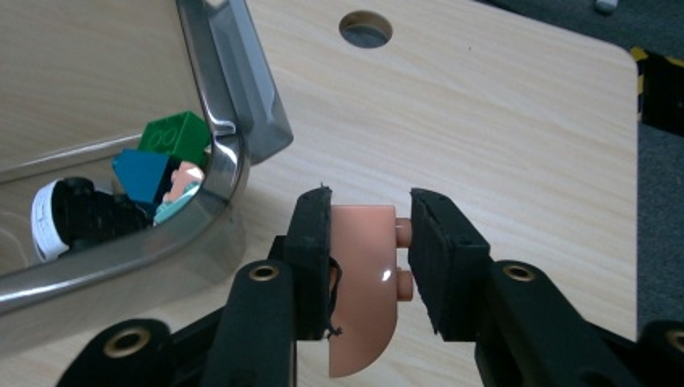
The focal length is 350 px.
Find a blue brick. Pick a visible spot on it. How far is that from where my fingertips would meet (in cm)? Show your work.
Where the fingertips would meet: pixel (369, 213), depth ≈ 11.2 cm
Blue brick: pixel (144, 174), depth ≈ 20.7 cm
Ahead = object depth - fingertip depth = 20.7 - 11.2 = 9.5 cm
Right of the fingertips ≈ -12.6 cm
Down from the fingertips ≈ -1.7 cm
Total distance = √(ahead² + right² + down²) = √(9.5² + (-12.6)² + (-1.7)²) = 15.9 cm
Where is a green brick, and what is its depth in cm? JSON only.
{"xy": [173, 137], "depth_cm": 22.2}
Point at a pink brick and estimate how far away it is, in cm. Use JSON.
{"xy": [367, 286], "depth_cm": 9.6}
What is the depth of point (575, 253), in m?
0.245
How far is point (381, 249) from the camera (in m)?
0.100
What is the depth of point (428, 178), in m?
0.262
